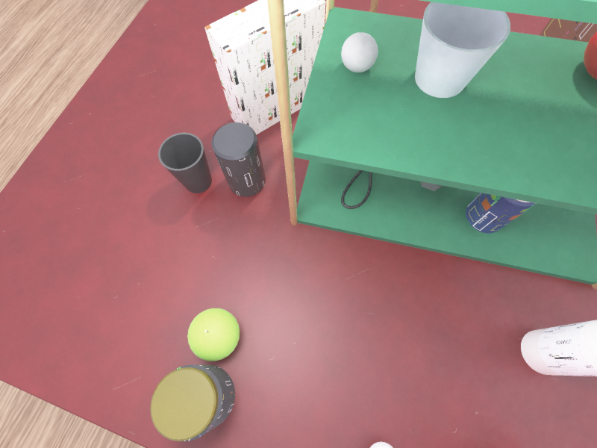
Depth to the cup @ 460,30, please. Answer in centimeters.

roughly 39.6cm

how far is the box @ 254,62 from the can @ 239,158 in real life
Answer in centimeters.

roughly 14.8cm

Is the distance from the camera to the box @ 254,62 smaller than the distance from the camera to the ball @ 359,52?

nope

